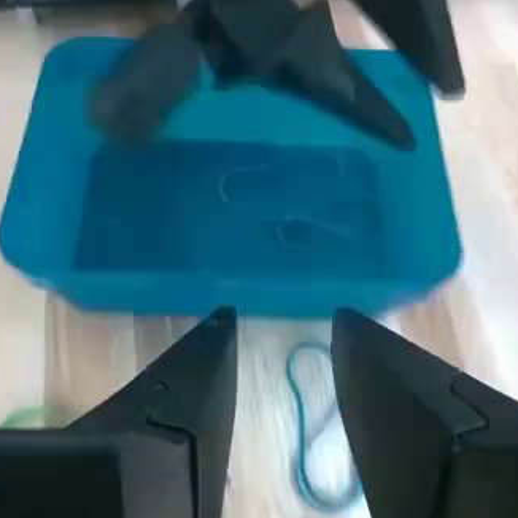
left or right the bin located at (229, 226) - left
depth reading for the bin located at (229, 226) - 11 in
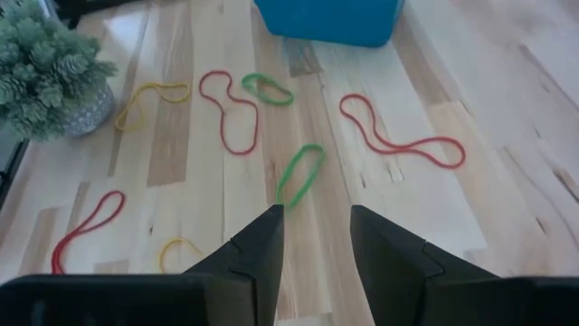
left or right the green spiky ball - left
depth reading for the green spiky ball - 11 in
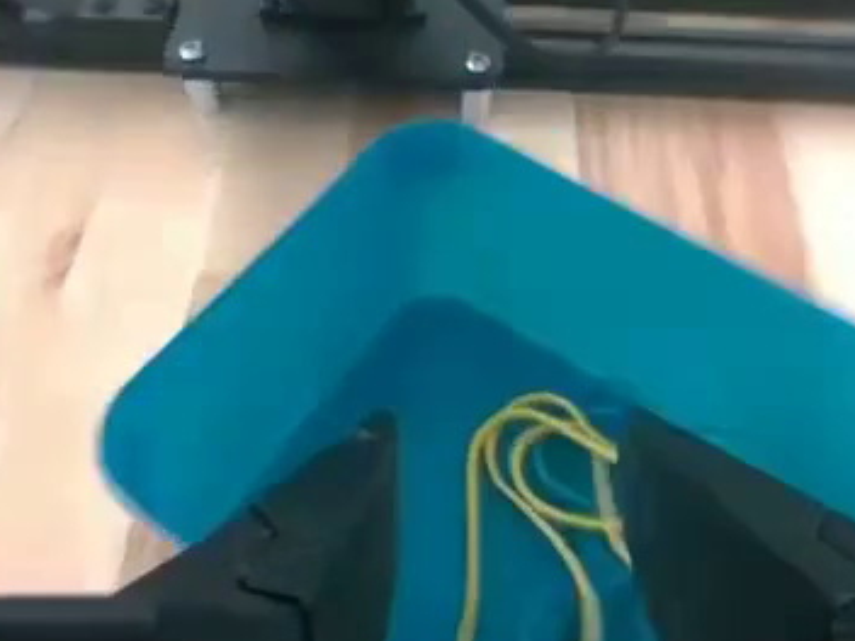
left or right the bin located at (751, 409) - right
depth reading for the bin located at (751, 409) - 9 in
